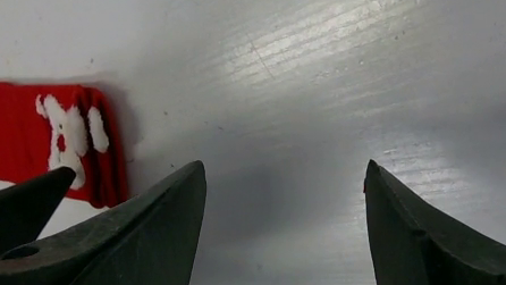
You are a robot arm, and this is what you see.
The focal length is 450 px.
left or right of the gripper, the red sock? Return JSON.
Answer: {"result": "left"}
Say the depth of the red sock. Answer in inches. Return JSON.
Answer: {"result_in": 13.3}
